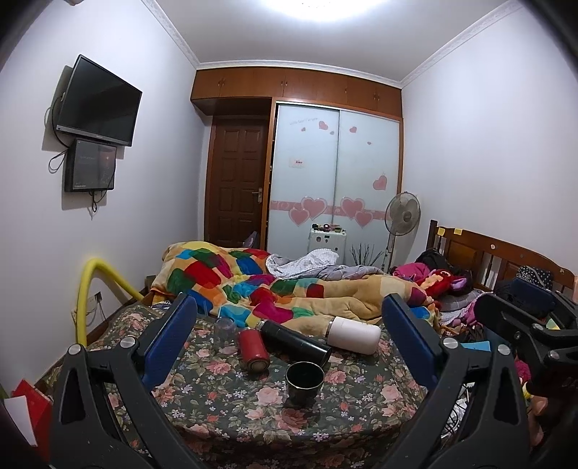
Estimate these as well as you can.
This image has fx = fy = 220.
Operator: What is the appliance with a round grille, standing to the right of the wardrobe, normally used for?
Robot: Circulating air to cool a room.
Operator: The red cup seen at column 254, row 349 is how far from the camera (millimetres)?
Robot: approximately 456 mm
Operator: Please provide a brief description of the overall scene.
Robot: The photograph shows a room with white walls, in which several containers rest on a dark floral surface in front of a robotic gripper. Behind them lie a colourful patchwork blanket and a heap of fabrics, with a wardrobe, a wooden door and a fan further back. Two dark screens are mounted on the left wall.
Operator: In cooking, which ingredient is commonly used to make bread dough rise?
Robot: Yeast.
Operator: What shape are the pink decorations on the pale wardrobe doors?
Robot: Heart-shaped.
